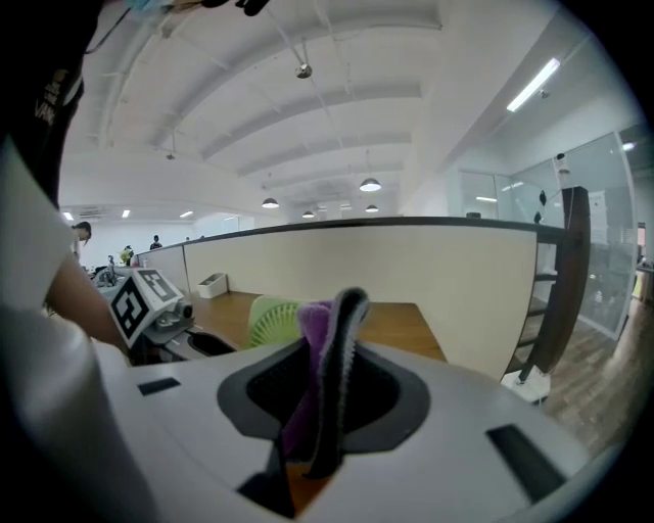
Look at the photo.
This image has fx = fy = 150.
> Give me the range from the camera to the spot at pixel (309,296).
22.2 inches
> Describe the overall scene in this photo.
A wide fisheye view shows a bright, open office with a white ceiling, hanging lamps and glass walls on the right. In front is a pale gripper with something purple and grey between its dark jaws, above a wooden desk with a cream partition behind it. A few people can be seen in the background on the left.
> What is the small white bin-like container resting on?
It is resting on the brown wooden desk, beside the cream partition.
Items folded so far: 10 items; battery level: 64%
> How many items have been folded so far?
So far, 10 items have been folded.
> Between the point at (313,348) and the point at (271,319), which is at greater depth?
the point at (271,319)
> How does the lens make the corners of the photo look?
Dark, with a curved fisheye edge.
